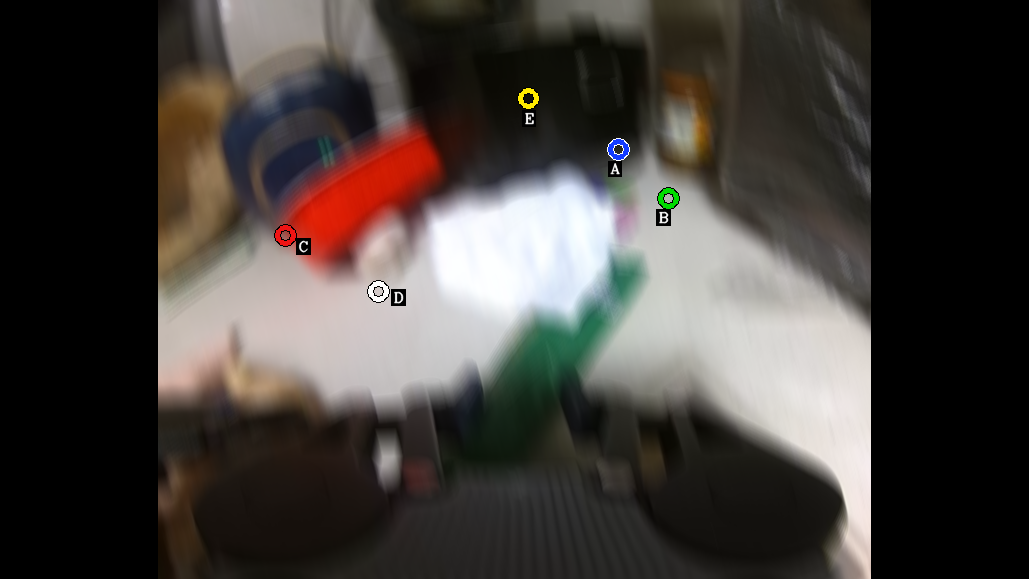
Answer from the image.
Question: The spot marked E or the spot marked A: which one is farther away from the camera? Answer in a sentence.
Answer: In terms of distance to the camera, between the spot marked E and the spot marked A the larger belongs to the spot marked A.

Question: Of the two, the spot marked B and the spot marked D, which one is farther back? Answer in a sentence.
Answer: In terms of distance to the camera, between the spot marked B and the spot marked D the larger belongs to the spot marked B.

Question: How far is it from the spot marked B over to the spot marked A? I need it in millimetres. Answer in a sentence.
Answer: The spot marked B and the spot marked A are 72 mm apart.

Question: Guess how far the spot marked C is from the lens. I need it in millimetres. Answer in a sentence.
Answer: The camera is separated from the spot marked C by 234 mm.

